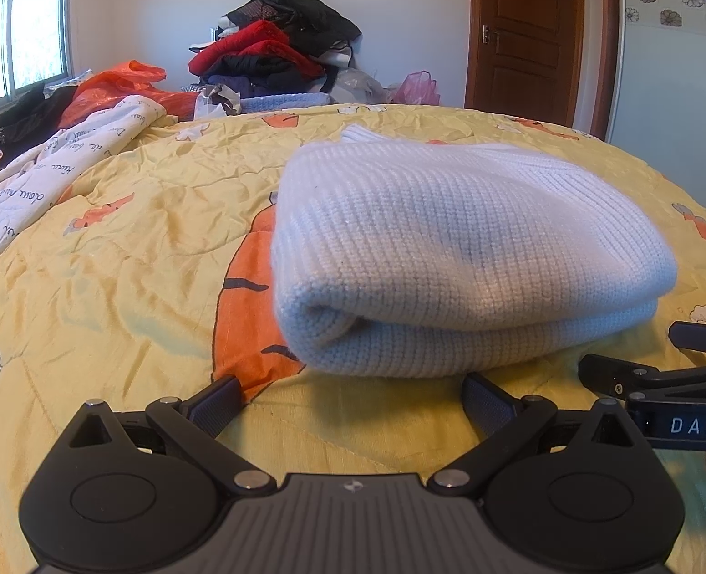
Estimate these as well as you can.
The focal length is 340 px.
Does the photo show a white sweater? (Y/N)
Y
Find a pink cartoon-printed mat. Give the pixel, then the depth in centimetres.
pink cartoon-printed mat not visible
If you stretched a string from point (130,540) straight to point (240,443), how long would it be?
roughly 9.4 cm
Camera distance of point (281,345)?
roughly 16.6 cm
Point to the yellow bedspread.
(129,248)
